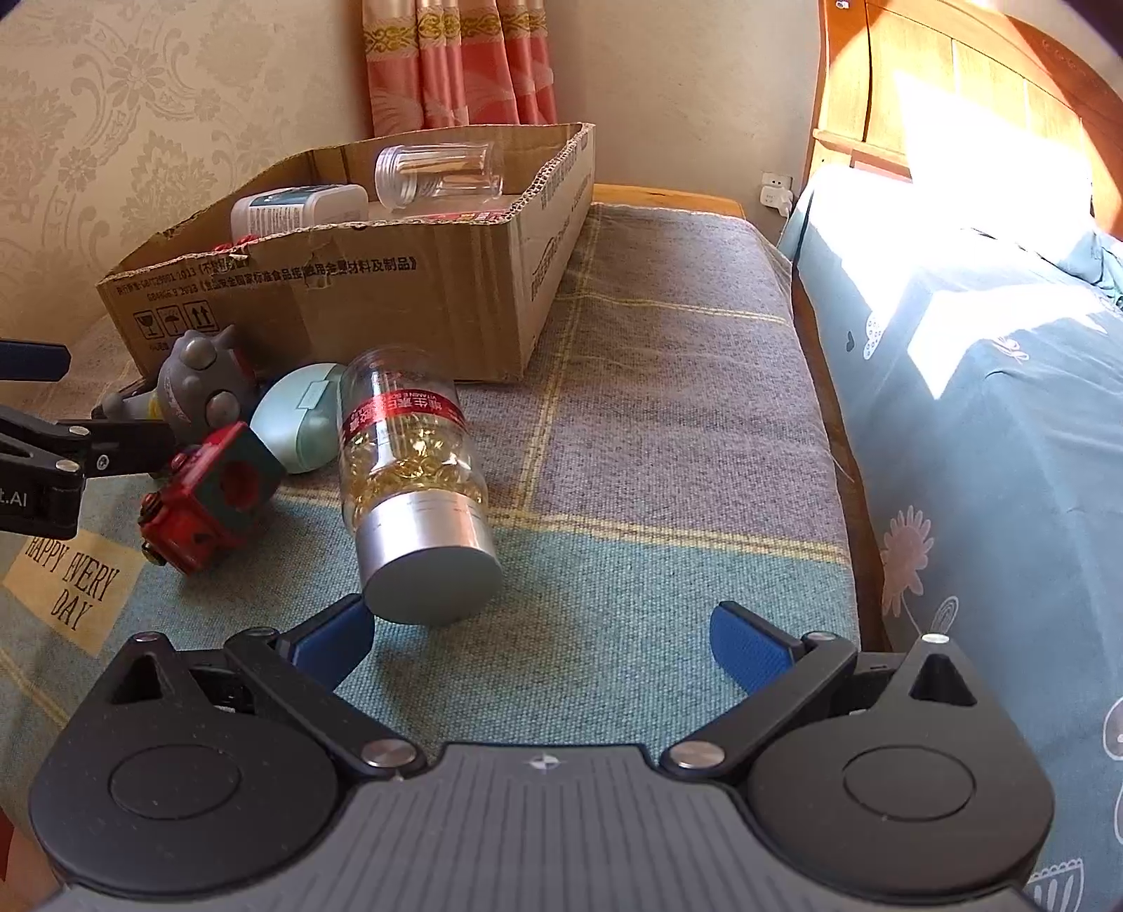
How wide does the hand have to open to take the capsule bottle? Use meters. 0.043 m.
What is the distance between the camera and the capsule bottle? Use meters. 0.142 m.
